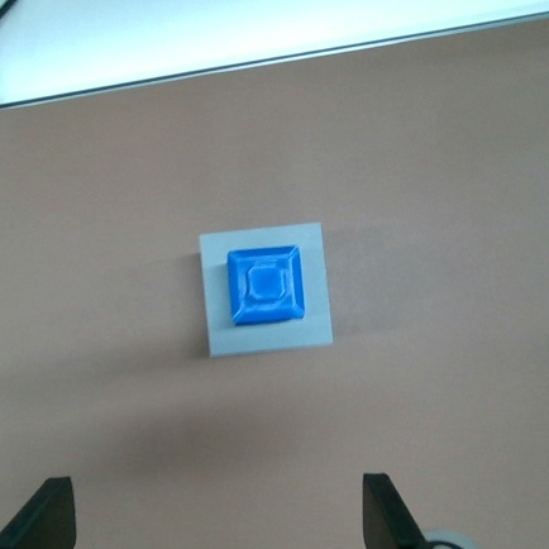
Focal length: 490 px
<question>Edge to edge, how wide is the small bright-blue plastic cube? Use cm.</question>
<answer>4.5 cm</answer>
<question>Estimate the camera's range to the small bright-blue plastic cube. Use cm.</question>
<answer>29.8 cm</answer>
